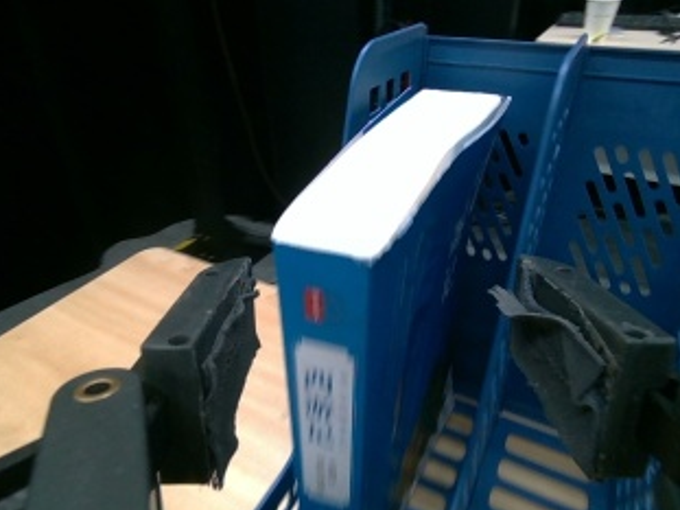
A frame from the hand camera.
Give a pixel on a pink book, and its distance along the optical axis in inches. I can't find the pink book in this picture.
